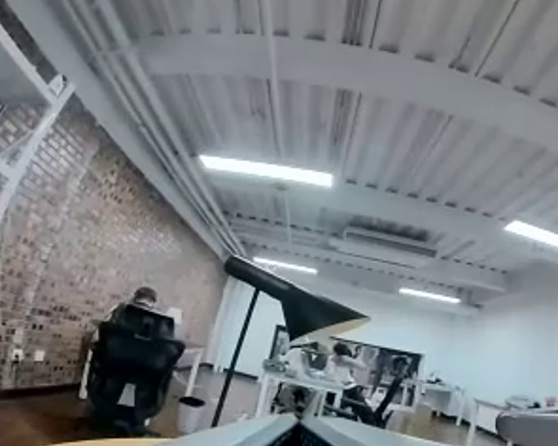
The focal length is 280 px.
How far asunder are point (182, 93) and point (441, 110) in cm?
237.4

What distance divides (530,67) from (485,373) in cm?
548.4

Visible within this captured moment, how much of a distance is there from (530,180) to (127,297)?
186.80 inches

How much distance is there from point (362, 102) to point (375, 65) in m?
0.505

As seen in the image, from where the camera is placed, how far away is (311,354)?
3.492 metres

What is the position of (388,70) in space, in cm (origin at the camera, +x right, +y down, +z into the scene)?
(73.5, -108.2, 185.4)

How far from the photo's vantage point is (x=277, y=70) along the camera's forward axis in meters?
2.016

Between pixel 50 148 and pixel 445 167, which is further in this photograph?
pixel 445 167

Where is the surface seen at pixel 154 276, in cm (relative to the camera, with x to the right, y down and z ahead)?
(-176.0, 72.0, 388.6)

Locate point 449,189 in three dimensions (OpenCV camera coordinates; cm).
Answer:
(194.1, -42.9, 302.5)

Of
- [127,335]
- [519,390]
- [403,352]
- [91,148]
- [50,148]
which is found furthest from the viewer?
[403,352]

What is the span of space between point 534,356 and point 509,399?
1564 mm

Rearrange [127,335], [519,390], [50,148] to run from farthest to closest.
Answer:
[519,390] → [50,148] → [127,335]

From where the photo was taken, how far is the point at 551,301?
3254mm

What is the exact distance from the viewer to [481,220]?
3193 mm

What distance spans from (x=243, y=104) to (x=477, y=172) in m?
2.458

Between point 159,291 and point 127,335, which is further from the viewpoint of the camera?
point 159,291

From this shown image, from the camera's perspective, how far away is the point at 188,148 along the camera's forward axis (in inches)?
147.30

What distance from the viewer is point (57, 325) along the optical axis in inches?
88.19

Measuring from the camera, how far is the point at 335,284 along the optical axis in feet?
19.146

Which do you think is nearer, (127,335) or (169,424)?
(127,335)

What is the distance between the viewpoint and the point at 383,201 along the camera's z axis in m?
3.454

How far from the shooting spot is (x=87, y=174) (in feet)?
8.238
